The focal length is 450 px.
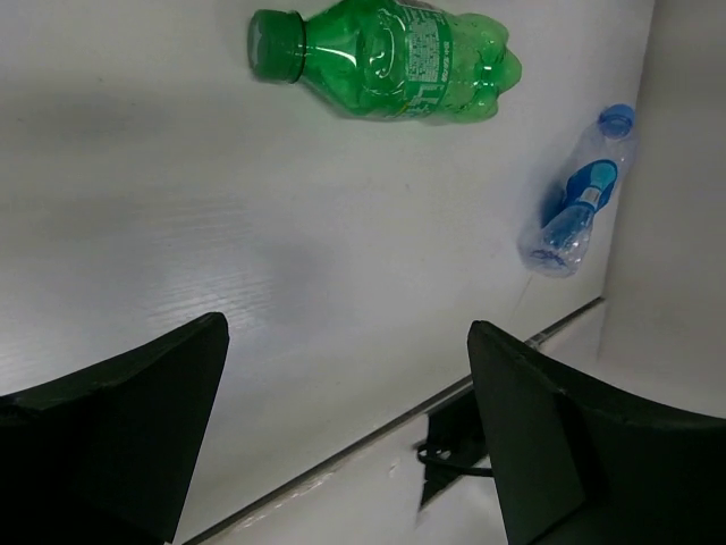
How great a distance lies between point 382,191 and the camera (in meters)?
0.306

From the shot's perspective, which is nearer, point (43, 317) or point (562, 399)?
point (562, 399)

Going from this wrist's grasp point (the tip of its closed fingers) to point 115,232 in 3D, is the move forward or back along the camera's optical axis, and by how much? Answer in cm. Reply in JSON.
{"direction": "forward", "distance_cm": 5.1}

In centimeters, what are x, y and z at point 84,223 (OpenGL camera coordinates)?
(-12.1, 2.3, -19.2)

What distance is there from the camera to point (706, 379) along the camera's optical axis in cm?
57.4

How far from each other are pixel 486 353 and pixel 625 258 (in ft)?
1.949

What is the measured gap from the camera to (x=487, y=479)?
1.752ft

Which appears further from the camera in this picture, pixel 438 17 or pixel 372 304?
pixel 372 304

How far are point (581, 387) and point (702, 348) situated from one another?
24.83 inches

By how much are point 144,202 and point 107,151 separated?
0.026 meters

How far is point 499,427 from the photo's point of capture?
11.4cm

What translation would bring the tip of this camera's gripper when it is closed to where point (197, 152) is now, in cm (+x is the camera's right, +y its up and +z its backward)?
(-7.5, 7.7, -6.8)

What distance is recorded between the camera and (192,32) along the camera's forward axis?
0.663 ft

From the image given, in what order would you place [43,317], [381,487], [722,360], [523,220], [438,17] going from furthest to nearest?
[722,360]
[523,220]
[381,487]
[438,17]
[43,317]

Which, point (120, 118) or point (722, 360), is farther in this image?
point (722, 360)

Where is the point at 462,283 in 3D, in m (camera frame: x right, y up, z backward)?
(0.088, -0.006, -0.397)

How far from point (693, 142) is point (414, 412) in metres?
0.476

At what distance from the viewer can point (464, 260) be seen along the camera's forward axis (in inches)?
15.38

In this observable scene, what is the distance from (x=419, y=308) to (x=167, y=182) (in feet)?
0.716

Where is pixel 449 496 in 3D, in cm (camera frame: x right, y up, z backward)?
(9.4, -23.8, -48.0)

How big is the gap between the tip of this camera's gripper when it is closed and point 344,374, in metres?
0.182

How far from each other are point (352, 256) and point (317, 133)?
0.273ft

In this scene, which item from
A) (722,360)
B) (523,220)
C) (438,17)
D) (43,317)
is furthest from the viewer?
(722,360)

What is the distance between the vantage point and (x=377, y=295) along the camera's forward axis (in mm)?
327

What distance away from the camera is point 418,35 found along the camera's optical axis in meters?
0.222

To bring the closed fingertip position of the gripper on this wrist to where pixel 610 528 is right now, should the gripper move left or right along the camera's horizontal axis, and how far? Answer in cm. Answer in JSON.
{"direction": "right", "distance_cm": 4.4}

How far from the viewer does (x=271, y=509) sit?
0.303m
